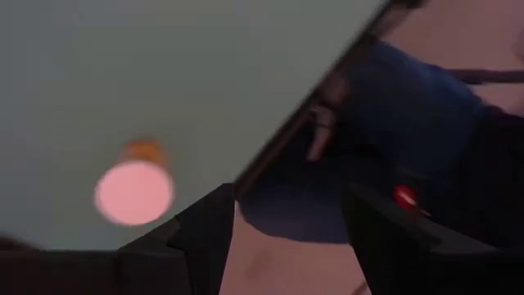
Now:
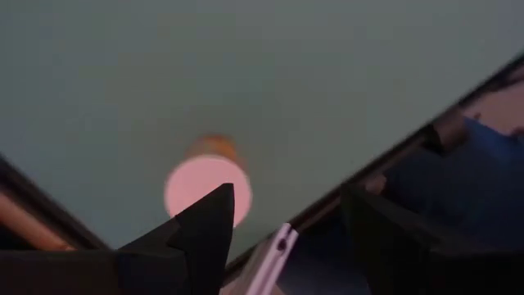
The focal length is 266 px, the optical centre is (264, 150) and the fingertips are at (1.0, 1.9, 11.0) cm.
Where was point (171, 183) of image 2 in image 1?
[104, 193]
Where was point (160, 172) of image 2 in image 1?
[88, 180]
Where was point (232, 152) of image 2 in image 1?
[158, 153]
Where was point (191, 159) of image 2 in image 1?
[119, 166]
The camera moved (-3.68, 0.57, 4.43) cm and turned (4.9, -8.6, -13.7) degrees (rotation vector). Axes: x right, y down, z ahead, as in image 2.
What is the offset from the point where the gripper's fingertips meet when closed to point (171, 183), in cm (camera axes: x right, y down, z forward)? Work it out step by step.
Same point in image 1: (104, 193)
Lens distortion: small, but the parallax is too slight for a reliable depth
Estimated depth ≈ 15.6 cm
Right of the camera = (x - centre x) * depth / focal length = (171 - 264) * 15.6 / 266 = -5.5 cm
Down from the camera = (y - centre y) * depth / focal length = (183 - 150) * 15.6 / 266 = 1.9 cm
Offset = (right, down, depth) - fingertips = (-5.5, 1.9, 15.6) - (1.0, 1.9, 11.0) = (-6.5, 0.0, 4.6) cm
Between the fingers? no
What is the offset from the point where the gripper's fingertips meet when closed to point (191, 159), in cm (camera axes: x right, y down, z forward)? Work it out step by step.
Same point in image 1: (119, 166)
Lens distortion: small, but the parallax is too slight for a reliable depth
Estimated depth ≈ 15.4 cm
Right of the camera = (x - centre x) * depth / focal length = (191 - 264) * 15.4 / 266 = -4.2 cm
Down from the camera = (y - centre y) * depth / focal length = (159 - 150) * 15.4 / 266 = 0.5 cm
Offset = (right, down, depth) - fingertips = (-4.2, 0.5, 15.4) - (1.0, 1.9, 11.0) = (-5.2, -1.4, 4.4) cm
Between the fingers? no
